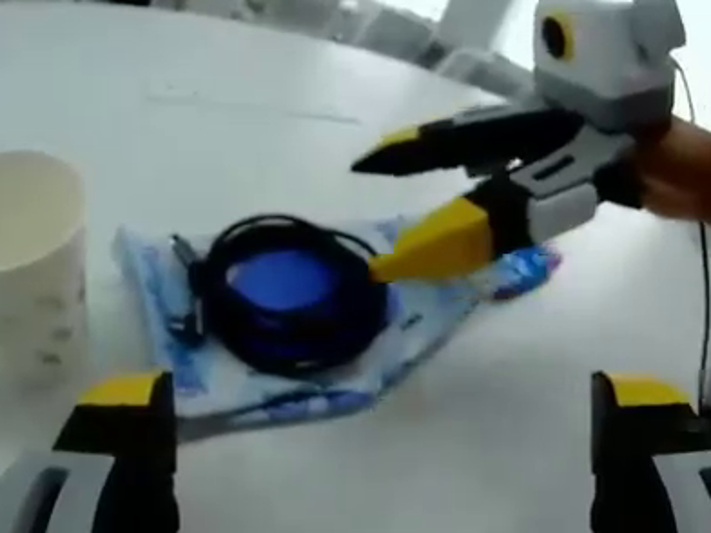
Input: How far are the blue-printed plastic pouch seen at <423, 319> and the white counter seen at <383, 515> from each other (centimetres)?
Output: 13.1 centimeters
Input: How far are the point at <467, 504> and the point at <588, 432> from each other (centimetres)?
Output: 12.3 centimeters
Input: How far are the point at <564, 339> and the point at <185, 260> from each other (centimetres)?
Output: 29.6 centimeters
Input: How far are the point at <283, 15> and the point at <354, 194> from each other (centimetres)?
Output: 231.3 centimeters
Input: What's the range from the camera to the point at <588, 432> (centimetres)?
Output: 21.9 centimeters
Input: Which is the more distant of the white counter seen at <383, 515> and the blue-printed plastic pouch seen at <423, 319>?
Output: the blue-printed plastic pouch
